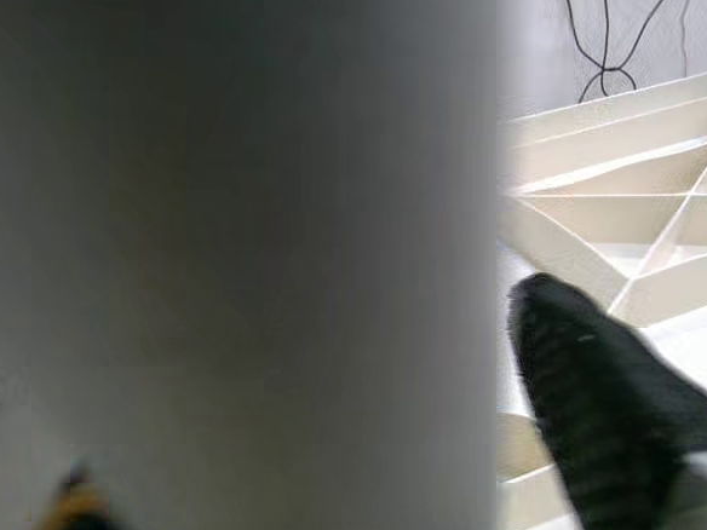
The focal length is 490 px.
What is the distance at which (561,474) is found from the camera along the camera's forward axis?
7.6 cm

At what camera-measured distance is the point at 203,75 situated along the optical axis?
0.050 m

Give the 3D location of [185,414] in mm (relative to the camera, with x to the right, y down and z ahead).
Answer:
(-15, 13, 43)

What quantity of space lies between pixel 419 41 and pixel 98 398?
0.051 meters

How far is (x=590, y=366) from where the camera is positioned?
6.9 cm

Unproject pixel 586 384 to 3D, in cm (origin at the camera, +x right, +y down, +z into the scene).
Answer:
(3.2, 1.6, 6.8)

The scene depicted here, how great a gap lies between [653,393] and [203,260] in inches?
2.24

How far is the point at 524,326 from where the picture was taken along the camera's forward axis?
0.083m

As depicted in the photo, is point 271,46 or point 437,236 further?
point 437,236

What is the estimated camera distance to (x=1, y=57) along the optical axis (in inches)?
1.49

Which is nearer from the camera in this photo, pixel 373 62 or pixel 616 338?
pixel 373 62

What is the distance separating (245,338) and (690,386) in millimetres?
60

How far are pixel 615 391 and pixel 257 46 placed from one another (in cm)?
6.0

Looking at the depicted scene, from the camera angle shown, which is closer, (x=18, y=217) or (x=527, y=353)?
(x=18, y=217)

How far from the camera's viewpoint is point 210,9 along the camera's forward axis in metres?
0.037

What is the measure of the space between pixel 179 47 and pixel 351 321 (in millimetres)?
32

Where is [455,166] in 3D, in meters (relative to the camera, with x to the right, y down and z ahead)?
(0.014, -0.013, 0.067)

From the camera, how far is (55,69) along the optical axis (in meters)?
0.038

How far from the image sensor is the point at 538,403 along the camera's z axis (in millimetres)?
79

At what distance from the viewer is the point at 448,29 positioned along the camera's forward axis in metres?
0.063
